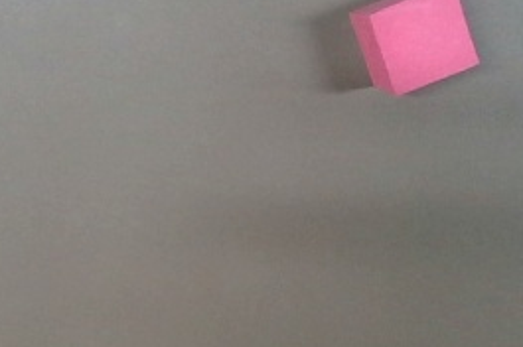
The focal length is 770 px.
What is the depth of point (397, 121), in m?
0.583
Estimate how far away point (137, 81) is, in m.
0.586
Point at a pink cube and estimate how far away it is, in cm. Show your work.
Position in the image: (413, 36)
Edges: (363, 56), (464, 20)
Size in the image = sqrt((464 - 363)^2 + (56 - 20)^2) = 107 px
Real size ≈ 6.9 cm
Depth = focal length * real size / size in the image = 770 * 6.9 / 107 = 49.7 cm
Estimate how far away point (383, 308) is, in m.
0.615
